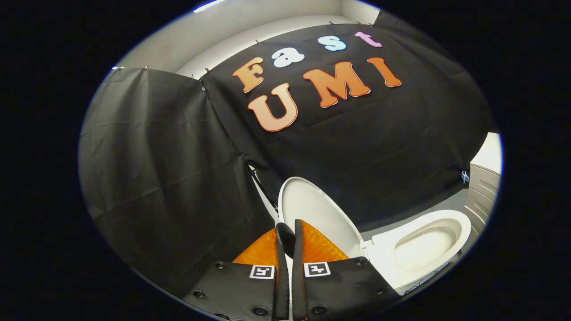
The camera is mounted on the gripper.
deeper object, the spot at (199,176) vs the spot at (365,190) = The spot at (365,190).
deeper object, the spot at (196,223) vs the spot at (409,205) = The spot at (409,205).
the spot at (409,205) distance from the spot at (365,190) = 44 centimetres.
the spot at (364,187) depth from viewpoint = 85 centimetres.
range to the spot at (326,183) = 92 centimetres.
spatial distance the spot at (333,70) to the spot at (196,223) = 126 centimetres.
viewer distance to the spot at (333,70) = 72 centimetres.
